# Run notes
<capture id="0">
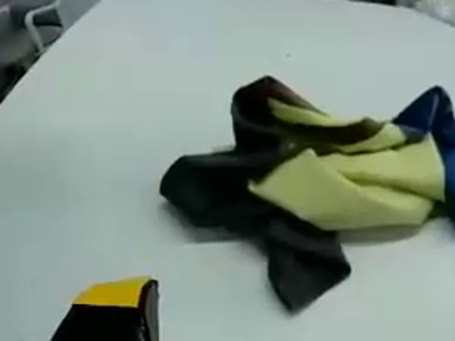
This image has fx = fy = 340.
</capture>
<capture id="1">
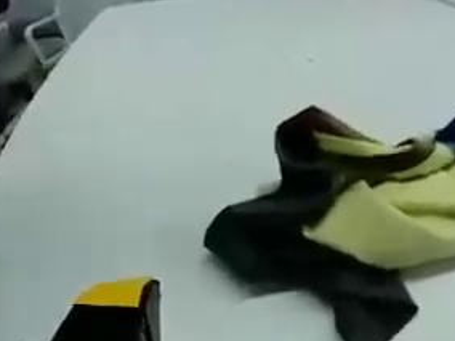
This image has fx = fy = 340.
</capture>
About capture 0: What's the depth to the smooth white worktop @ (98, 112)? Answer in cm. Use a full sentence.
Measured from the camera, the smooth white worktop @ (98, 112) is 41.2 cm away.
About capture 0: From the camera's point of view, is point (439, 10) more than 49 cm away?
Yes.
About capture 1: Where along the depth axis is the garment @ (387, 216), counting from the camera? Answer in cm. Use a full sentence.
The garment @ (387, 216) lies at roughly 22.1 cm from the camera.
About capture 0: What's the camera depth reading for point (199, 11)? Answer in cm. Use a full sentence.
The range from the camera to point (199, 11) is 81.4 cm.
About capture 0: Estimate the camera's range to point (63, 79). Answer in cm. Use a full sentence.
The camera is separated from point (63, 79) by 49.2 cm.
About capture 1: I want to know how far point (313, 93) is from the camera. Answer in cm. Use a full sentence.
The range from the camera to point (313, 93) is 44.2 cm.
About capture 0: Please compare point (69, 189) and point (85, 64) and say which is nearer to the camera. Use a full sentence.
Between point (69, 189) and point (85, 64), the lens is nearest to point (69, 189).
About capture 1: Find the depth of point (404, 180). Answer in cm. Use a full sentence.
The camera's distance to point (404, 180) comes out to 25.7 cm.
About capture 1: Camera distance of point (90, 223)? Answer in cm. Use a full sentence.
The range from the camera to point (90, 223) is 30.1 cm.
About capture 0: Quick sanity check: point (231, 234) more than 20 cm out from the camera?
Yes.
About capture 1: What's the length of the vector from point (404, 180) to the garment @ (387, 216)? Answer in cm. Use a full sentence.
The distance separating point (404, 180) and the garment @ (387, 216) is roughly 5.6 cm.
